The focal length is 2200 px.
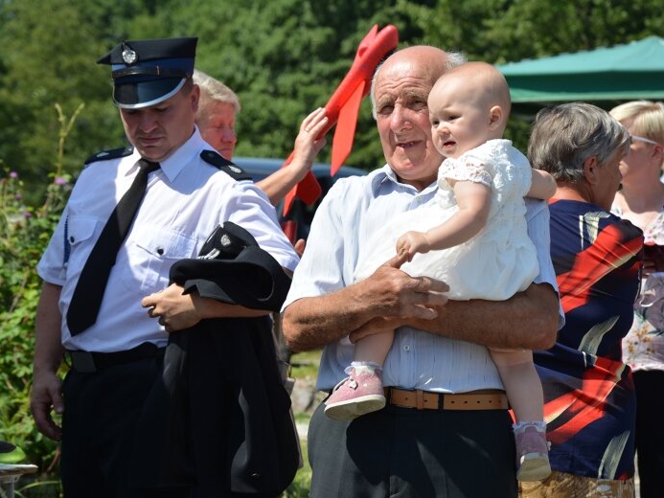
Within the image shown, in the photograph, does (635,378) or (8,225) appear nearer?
(635,378)

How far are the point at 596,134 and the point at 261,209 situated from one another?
114cm

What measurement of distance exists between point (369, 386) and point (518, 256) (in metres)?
0.51

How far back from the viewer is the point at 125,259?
7230 millimetres

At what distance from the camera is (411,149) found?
6.01m

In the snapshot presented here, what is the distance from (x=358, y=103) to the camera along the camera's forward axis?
7968 millimetres

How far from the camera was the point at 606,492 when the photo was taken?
6919 millimetres

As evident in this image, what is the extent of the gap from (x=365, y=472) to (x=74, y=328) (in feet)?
5.87

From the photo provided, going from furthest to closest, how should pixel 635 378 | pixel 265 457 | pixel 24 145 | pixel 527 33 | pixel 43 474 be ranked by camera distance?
pixel 24 145, pixel 527 33, pixel 43 474, pixel 635 378, pixel 265 457

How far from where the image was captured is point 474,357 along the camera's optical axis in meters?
5.68

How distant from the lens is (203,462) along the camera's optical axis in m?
6.89

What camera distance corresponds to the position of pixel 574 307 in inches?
278

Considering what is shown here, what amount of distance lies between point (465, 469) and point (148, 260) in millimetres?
1936

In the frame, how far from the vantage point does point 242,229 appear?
6966mm

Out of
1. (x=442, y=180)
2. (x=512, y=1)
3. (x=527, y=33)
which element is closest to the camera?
(x=442, y=180)

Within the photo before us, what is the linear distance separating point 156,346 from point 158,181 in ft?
2.01

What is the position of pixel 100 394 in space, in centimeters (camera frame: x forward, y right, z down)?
(715, -75, 47)

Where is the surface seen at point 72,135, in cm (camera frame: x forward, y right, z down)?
(7851, -928, -406)

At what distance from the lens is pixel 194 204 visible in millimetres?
7286

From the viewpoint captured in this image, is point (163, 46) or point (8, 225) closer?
point (163, 46)

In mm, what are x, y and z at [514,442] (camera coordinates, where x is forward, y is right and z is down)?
(5731, 475, 506)

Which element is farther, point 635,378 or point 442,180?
point 635,378

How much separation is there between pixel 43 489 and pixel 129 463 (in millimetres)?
3982
